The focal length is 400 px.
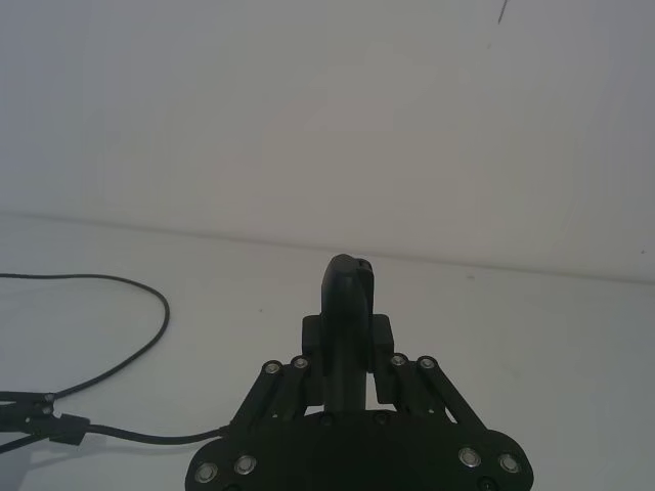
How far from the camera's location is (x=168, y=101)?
552mm

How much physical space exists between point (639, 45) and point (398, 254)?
365 millimetres

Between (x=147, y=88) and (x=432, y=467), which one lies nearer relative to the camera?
(x=432, y=467)

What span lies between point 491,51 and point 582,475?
419 millimetres

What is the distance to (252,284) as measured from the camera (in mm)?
499

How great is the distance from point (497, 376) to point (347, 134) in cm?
34.3

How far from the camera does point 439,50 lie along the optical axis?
0.463 metres

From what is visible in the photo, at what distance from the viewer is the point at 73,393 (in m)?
0.347

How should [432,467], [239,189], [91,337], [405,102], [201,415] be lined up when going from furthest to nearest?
[239,189]
[405,102]
[91,337]
[201,415]
[432,467]

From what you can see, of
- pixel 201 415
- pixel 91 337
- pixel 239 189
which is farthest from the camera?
pixel 239 189

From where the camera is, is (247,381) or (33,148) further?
(33,148)

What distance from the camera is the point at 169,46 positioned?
1.683 feet

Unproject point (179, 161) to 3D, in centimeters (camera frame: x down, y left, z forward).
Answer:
(-12.6, 22.3, 59.6)

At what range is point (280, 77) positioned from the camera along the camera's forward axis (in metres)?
0.513

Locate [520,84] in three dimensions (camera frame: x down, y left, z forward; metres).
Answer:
(-0.187, -0.221, 0.462)

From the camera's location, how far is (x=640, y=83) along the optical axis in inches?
17.39

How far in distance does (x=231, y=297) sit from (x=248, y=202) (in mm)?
184

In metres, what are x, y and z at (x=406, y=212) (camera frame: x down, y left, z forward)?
(-0.047, -0.110, 0.572)

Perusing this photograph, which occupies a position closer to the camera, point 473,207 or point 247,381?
point 247,381

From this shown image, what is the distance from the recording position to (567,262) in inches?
21.94

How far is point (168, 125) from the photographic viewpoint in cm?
57.0

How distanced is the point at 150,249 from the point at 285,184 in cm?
21.2

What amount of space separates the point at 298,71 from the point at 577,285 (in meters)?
0.450
